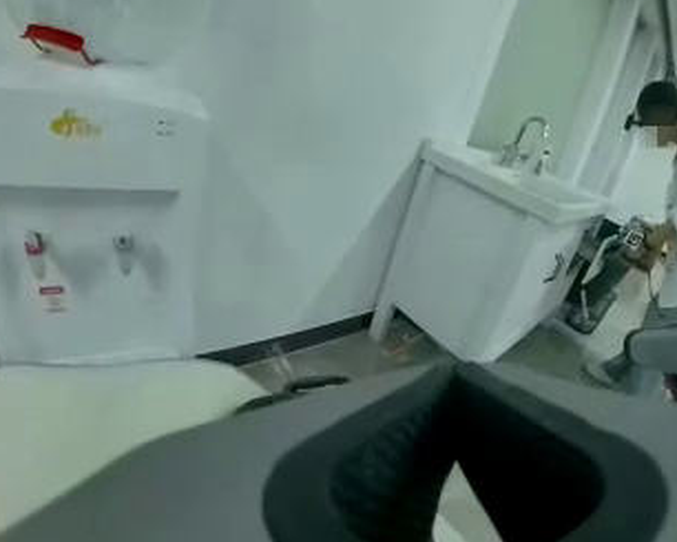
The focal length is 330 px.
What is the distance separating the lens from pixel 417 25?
733 millimetres

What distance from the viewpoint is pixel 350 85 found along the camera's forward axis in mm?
766

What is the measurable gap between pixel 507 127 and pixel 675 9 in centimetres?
265.5

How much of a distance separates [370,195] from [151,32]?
75.8cm

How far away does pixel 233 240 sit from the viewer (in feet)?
2.87

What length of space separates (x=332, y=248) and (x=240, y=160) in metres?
0.42

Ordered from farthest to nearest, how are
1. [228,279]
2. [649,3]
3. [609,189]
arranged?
[609,189] > [649,3] > [228,279]

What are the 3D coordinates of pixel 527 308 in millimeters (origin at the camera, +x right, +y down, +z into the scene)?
(659, 163, 1077)

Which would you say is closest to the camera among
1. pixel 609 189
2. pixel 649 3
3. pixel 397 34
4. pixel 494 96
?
pixel 397 34

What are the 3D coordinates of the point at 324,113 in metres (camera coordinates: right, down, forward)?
(-0.051, -0.386, 0.785)

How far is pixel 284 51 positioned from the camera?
64.5cm

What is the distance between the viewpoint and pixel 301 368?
120.2 centimetres

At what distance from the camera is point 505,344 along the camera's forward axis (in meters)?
1.12

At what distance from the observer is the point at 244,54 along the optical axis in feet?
2.01

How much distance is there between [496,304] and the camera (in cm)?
91.2

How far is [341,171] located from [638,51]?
11.473 ft

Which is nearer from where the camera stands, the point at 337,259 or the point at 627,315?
the point at 337,259

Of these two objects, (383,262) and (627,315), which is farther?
(627,315)

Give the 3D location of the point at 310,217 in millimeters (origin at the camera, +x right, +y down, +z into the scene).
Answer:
(-80, -148, 958)

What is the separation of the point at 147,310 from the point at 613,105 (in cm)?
376.1

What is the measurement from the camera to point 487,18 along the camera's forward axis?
2.688 feet

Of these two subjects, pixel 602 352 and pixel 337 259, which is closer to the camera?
pixel 337 259

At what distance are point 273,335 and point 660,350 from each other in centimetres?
110.4
